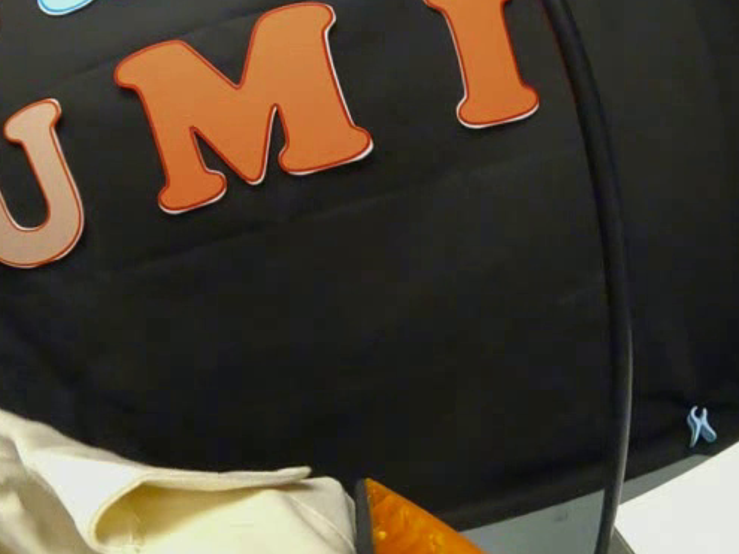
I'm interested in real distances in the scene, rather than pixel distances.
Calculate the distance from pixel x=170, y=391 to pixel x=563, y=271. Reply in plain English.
Pixel x=170, y=391 and pixel x=563, y=271 sit about 87.2 cm from each other.
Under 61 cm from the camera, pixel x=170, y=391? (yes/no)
no
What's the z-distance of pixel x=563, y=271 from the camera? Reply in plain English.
The z-distance from the camera to pixel x=563, y=271 is 93.1 cm.
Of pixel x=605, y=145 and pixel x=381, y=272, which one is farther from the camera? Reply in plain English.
Of pixel x=381, y=272 and pixel x=605, y=145, the more remote from the camera is pixel x=381, y=272.
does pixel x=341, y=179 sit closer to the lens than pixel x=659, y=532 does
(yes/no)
no
